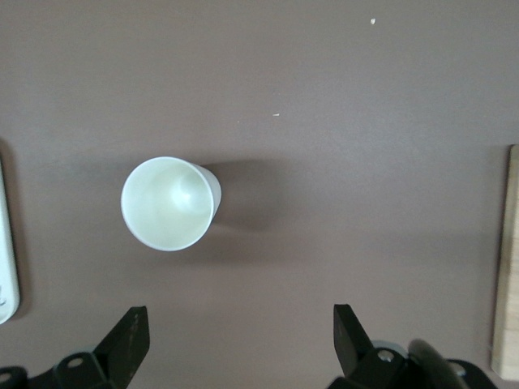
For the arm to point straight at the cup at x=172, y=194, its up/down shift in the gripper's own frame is 4.1 centimetres up.
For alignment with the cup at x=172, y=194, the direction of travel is left.
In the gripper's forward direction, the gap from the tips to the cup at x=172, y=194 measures 17.3 centimetres.
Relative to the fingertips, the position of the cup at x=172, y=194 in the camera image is higher.
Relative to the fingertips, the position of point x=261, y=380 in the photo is lower.
